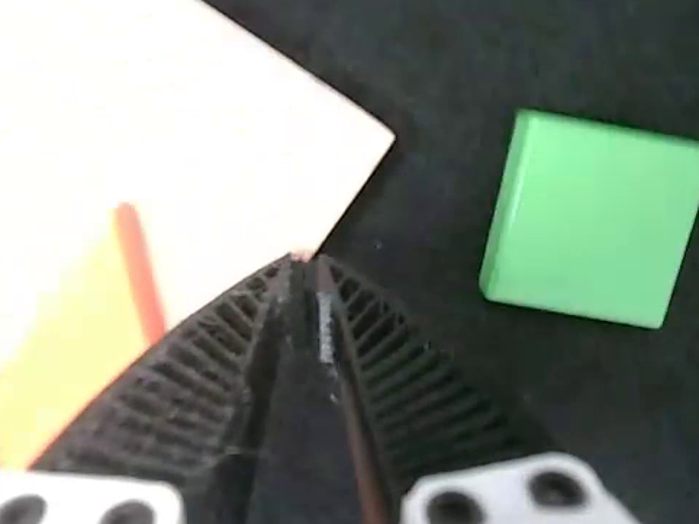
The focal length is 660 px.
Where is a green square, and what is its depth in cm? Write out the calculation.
Pixel: (596, 218)
Opposite edges: (577, 316), (614, 125)
Span in pixels = √((614 − 577)² + (316 − 125)²) = 195 px
Actual span ≈ 3.8 cm
Distance from the camera = focal length × actual span ÷ span in pixels = 660 × 3.8 ÷ 195 = 12.9 cm
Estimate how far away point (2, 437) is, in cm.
12.9
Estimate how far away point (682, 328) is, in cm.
13.9
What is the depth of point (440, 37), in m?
0.124
